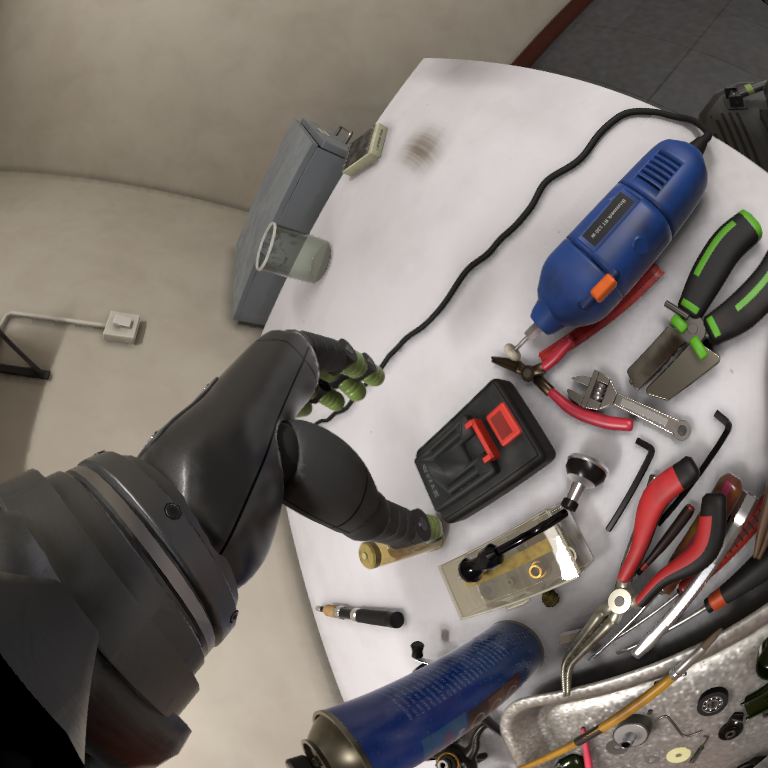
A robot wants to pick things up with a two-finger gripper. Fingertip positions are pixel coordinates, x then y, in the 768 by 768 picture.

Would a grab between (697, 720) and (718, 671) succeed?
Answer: Yes

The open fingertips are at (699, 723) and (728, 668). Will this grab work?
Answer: Yes

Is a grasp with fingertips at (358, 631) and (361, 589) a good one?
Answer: Yes

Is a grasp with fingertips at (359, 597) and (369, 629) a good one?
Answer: Yes

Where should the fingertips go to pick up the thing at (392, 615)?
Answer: [[357, 599], [364, 626]]

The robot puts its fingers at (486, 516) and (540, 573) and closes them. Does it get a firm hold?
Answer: Yes

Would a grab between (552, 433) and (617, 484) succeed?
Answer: No

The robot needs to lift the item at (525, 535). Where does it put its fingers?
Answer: [[511, 501], [552, 565]]

